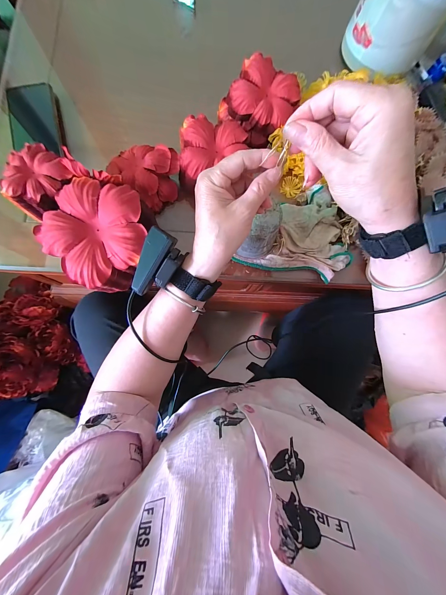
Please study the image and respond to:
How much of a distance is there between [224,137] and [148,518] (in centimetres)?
45.4

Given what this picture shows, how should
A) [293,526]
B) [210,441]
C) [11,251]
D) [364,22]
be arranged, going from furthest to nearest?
[364,22] → [11,251] → [210,441] → [293,526]

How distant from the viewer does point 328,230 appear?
381mm

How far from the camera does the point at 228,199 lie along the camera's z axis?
232mm

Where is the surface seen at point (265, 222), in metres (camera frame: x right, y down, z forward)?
(0.058, -0.104, 0.317)

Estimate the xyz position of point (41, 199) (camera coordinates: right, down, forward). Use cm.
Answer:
(-23.3, -12.5, 29.4)

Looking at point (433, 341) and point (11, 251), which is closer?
point (433, 341)

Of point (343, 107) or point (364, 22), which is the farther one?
point (364, 22)

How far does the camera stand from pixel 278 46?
0.744m

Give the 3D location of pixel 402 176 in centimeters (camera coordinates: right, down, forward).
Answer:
(12.8, -8.6, 16.5)

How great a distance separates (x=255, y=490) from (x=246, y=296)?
43.5 cm

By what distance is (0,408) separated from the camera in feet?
2.276

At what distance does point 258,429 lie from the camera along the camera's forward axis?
0.754 feet

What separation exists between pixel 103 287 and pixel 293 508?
0.300m

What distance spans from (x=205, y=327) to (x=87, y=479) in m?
0.718

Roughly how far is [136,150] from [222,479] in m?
0.437

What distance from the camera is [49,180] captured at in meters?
0.297

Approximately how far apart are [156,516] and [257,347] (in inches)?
28.34

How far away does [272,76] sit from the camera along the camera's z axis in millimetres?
379

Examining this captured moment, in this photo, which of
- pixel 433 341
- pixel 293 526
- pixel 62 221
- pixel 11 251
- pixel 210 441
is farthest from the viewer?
pixel 11 251

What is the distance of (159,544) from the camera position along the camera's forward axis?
141 mm

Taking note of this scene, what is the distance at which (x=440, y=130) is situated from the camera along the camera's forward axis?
1.349 ft

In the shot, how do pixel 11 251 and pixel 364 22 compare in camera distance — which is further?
pixel 364 22
